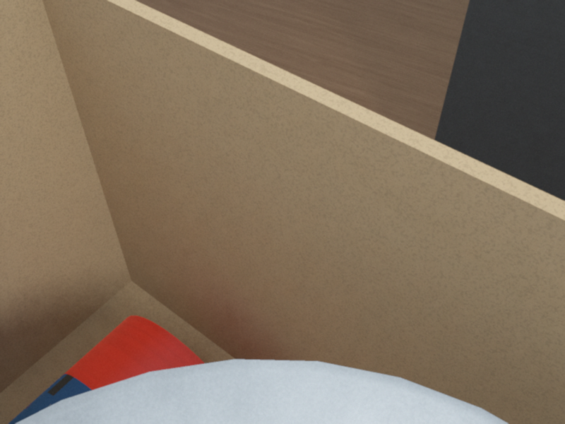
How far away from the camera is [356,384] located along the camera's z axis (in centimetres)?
15.5

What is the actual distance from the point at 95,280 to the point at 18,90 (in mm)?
144

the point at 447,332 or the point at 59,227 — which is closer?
the point at 447,332

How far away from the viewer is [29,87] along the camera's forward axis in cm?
26.7

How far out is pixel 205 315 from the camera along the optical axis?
35.2 cm

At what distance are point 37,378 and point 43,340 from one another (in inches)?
0.86

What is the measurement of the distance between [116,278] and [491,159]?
1304 millimetres

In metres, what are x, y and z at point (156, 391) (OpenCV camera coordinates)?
(-0.032, 0.045, 0.151)

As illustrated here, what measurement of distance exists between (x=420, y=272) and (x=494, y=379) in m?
0.048

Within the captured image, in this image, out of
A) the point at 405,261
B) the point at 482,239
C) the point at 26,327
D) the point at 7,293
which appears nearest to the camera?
the point at 482,239

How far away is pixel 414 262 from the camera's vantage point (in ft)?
0.649

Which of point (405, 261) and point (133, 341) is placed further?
point (133, 341)

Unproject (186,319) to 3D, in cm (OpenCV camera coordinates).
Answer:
(-6.0, 6.8, 37.8)

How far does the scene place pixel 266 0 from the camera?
8.075ft

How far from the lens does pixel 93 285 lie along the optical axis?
1.216ft

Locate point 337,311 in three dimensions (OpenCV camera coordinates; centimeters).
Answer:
(2.3, 4.1, 25.0)

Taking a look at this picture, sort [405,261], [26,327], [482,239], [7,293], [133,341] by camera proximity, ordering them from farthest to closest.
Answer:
[26,327], [7,293], [133,341], [405,261], [482,239]

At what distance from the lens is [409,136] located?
0.560 feet

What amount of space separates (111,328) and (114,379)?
12.2 cm

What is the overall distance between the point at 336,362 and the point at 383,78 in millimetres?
1932

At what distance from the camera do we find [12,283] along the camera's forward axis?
31.5cm

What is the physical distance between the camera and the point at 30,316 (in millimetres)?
338

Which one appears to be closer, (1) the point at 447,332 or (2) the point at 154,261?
(1) the point at 447,332
